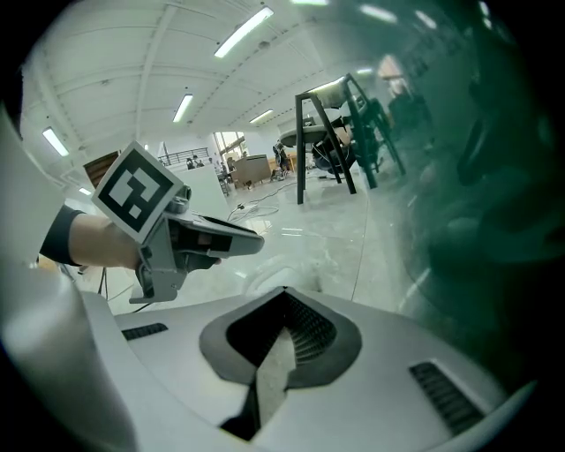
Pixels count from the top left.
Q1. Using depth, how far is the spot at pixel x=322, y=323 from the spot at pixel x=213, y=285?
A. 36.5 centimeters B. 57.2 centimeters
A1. A. 36.5 centimeters

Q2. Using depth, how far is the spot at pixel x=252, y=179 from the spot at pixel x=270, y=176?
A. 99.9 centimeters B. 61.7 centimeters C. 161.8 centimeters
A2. B. 61.7 centimeters

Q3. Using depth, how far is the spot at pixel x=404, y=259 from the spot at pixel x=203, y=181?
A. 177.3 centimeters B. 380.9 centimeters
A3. A. 177.3 centimeters

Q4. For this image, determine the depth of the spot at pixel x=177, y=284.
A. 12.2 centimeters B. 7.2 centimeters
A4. A. 12.2 centimeters

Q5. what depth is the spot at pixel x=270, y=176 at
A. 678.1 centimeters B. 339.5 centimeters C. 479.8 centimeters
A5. B. 339.5 centimeters

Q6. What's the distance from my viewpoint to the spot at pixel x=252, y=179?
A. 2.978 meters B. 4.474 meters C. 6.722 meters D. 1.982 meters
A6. A. 2.978 meters

